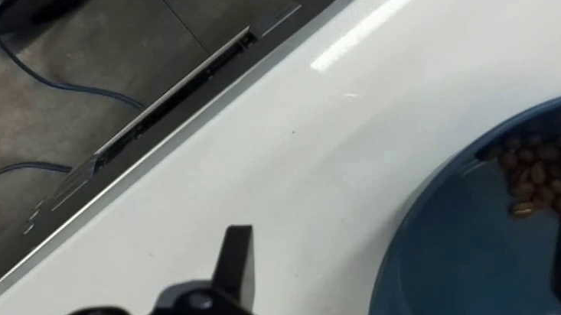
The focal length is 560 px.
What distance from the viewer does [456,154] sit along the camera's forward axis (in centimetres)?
26.0

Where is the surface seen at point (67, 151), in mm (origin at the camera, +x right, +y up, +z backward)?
(-412, 10, -1108)

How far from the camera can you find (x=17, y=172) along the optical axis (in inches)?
43.88

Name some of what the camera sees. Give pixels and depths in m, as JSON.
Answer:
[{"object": "counter", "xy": [268, 176], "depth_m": 0.252}]

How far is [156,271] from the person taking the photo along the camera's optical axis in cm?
25.7

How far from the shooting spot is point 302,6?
0.976 feet

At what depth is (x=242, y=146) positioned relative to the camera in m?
0.25

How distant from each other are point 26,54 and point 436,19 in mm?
971

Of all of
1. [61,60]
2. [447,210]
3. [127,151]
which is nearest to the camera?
[447,210]

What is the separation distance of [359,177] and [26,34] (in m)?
0.95

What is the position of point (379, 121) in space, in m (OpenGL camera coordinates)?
(0.045, 0.016, -0.252)

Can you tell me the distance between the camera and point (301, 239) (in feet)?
0.86

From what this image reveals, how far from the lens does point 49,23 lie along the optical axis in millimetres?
1036

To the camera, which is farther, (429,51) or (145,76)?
(145,76)

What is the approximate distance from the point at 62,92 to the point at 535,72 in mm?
984

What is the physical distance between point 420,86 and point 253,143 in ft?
0.26

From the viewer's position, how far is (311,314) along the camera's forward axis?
0.895 feet

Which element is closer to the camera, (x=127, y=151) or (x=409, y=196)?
(x=409, y=196)
